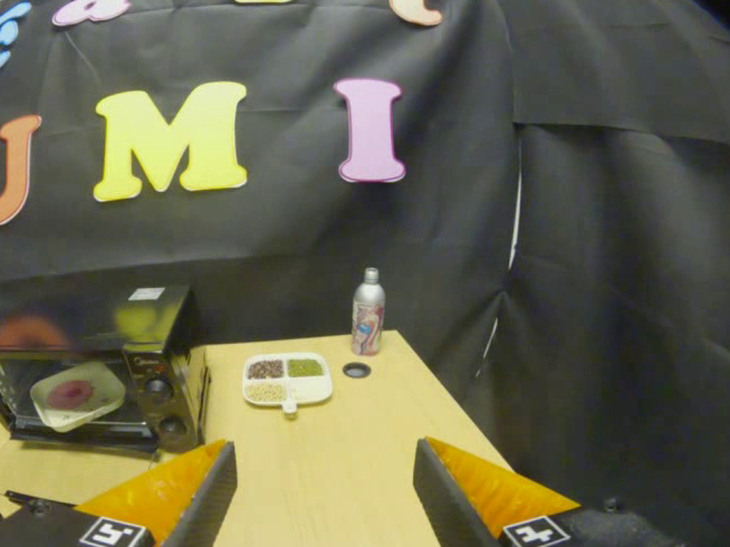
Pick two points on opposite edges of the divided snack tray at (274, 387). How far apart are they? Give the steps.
Actual size ≈ 15.6 cm
Edge pixels: (242, 382), (330, 382)
Size in the image = 330 - 242 = 88 px
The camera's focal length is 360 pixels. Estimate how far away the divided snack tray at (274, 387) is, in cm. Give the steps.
Depth = focal length · actual size / size in the image = 360 · 15.6 / 88 = 63.8 cm
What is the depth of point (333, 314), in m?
0.82
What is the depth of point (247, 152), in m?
0.65
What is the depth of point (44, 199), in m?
0.54
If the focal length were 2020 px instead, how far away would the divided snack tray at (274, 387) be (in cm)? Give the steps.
Depth = focal length · actual size / size in the image = 2020 · 15.6 / 88 = 358.1 cm
